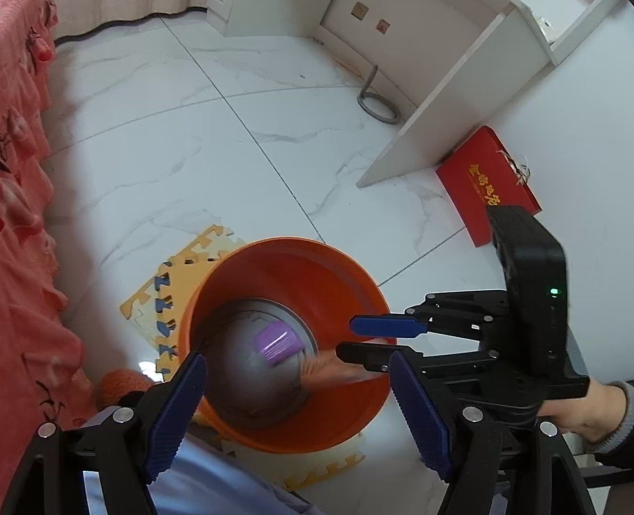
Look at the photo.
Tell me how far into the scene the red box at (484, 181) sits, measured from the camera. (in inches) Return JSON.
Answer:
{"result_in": 36.3}
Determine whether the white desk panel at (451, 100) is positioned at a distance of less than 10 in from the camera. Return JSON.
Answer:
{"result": false}
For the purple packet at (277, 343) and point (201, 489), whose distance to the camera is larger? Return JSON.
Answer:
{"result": "purple packet at (277, 343)"}
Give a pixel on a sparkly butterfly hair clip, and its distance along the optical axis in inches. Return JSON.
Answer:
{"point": null, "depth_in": null}
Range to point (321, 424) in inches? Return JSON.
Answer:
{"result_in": 13.6}
